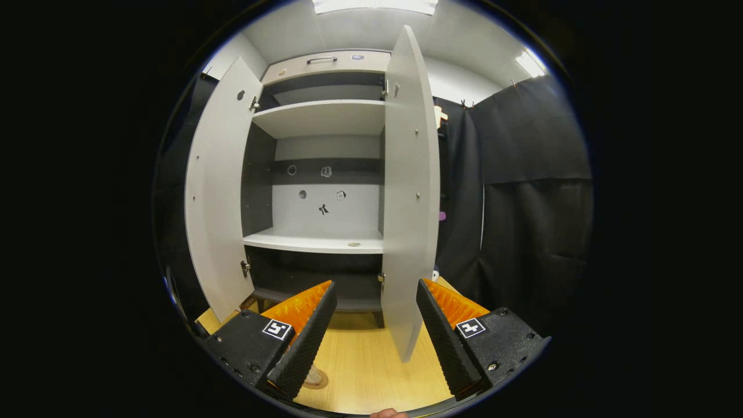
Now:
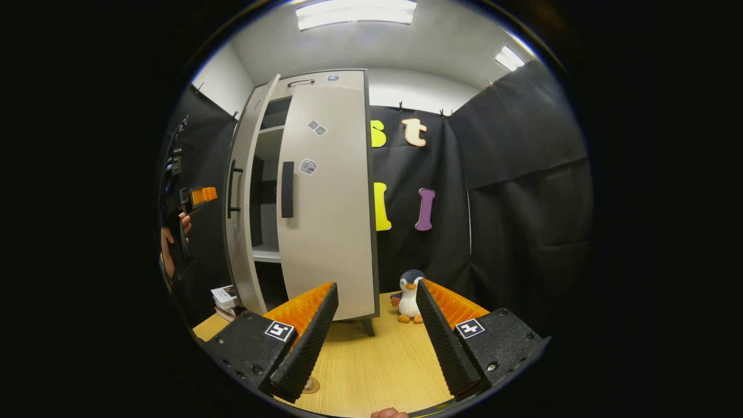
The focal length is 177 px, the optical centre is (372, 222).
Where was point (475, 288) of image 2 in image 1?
[480, 284]
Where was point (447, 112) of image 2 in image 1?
[468, 104]
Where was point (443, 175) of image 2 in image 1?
[461, 166]
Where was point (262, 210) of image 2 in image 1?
[273, 191]
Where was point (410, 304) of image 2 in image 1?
hidden
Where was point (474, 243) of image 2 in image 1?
[484, 238]
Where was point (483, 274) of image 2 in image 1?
[489, 270]
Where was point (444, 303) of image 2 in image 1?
on the gripper
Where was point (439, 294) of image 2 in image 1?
on the gripper
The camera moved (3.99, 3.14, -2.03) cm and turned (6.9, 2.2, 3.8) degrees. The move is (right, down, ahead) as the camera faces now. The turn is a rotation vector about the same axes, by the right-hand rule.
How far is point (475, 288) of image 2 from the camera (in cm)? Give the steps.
Match in image 1: (480, 284)
Lens distortion: too large to triangulate
Depth by eye: about 96.6 cm
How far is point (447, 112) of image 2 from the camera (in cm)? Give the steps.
Match in image 1: (468, 104)
Lens distortion: too large to triangulate
Depth by eye: about 99.7 cm
